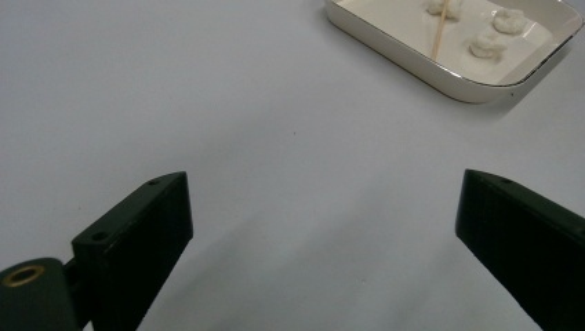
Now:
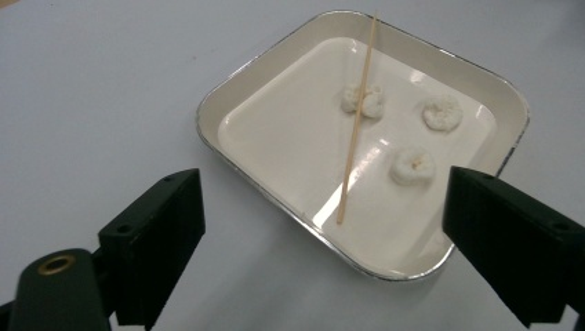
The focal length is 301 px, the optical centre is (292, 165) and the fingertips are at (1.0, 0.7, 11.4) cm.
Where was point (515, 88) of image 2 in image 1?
[571, 7]
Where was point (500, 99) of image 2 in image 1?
[556, 17]
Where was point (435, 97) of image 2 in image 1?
[504, 9]
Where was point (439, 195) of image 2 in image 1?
[507, 68]
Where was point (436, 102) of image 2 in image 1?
[506, 11]
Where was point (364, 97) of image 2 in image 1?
[449, 0]
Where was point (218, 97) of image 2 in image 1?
out of view
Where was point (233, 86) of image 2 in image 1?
out of view
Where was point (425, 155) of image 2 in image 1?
[499, 37]
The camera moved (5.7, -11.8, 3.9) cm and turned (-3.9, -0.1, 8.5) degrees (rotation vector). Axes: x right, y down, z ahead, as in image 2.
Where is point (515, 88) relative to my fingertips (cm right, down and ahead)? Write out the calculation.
Match in image 1: (571, 7)
Lens distortion: small
With the camera's turn undone = (571, 7) rotated by (3.9, 0.1, -8.5) degrees = (555, -63)
Shift in y = -63 − 88 = -151 px
Pixels from centre = -63 − 165 = -228 px
Depth = (focal length × move down − pixels from centre × move ahead) / shift = (301 × (-11.8) − (-228) × 3.9) / (-151) = (-3551.8 − (-889.2)) / (-151) = -2662.6 / (-151) = 17.6 cm
Right of the camera ≈ 13.2 cm
Down from the camera ≈ -4.6 cm
From the fingertips = (right, down, depth) − fingertips = (13.2, -4.6, 17.6) − (1.0, 0.7, 11.4) = (12.2, -5.3, 6.2) cm
Between the fingers? no
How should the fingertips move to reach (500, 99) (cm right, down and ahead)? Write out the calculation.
Match in image 1: (556, 17)
Lens distortion: small
With the camera's turn undone = (556, 17) rotated by (3.9, 0.1, -8.5) degrees = (541, -49)
Shift in y = -49 − 99 = -148 px
Pixels from centre = -49 − 165 = -214 px
Depth = (focal length × move down − pixels from centre × move ahead) / shift = (301 × (-11.8) − (-214) × 3.9) / (-148) = (-3551.8 − (-834.6)) / (-148) = -2717.2 / (-148) = 18.4 cm
Right of the camera = (x − centre x) × depth / focal length = (500 − 292) × 18.4 / 301 = 12.7 cm
Down from the camera = (y − centre y) × depth / focal length = (99 − 165) × 18.4 / 301 = -4.0 cm
From the fingertips = (right, down, depth) − fingertips = (12.7, -4.0, 18.4) − (1.0, 0.7, 11.4) = (11.7, -4.7, 7.0) cm
Between the fingers? no
